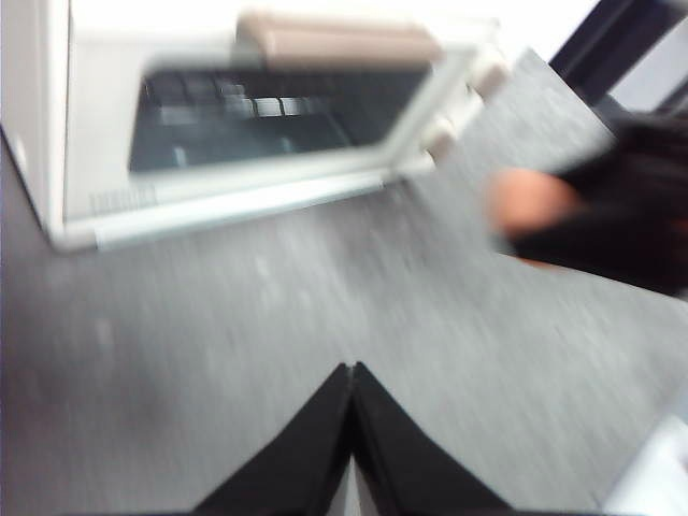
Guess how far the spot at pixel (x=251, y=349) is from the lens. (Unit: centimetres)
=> 35.2 cm.
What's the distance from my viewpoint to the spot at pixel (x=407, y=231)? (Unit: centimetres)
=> 50.2 cm.
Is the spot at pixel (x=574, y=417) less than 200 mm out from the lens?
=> No.
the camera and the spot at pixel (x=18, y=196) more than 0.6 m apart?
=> No.
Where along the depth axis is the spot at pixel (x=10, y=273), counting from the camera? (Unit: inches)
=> 12.1 in.
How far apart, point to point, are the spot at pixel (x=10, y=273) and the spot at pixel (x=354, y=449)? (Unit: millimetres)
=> 293 mm.
